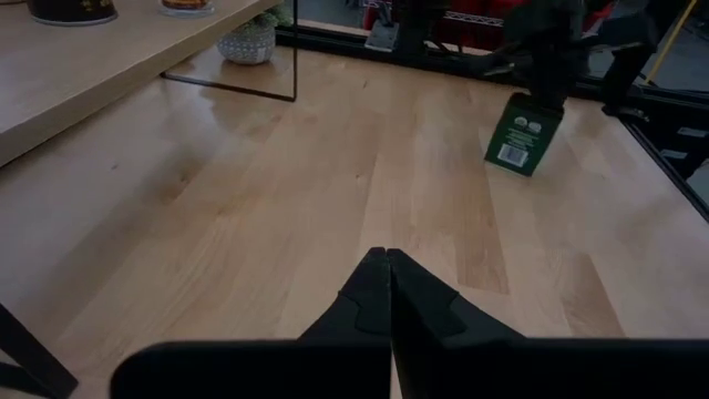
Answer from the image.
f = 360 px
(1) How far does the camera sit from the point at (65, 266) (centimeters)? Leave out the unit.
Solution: 26.4
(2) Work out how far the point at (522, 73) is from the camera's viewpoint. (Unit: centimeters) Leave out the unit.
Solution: 42.5
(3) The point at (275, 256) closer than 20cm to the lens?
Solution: No
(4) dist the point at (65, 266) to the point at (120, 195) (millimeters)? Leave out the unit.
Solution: 82
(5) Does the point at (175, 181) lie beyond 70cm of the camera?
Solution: No
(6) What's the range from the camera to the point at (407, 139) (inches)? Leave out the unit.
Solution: 18.1
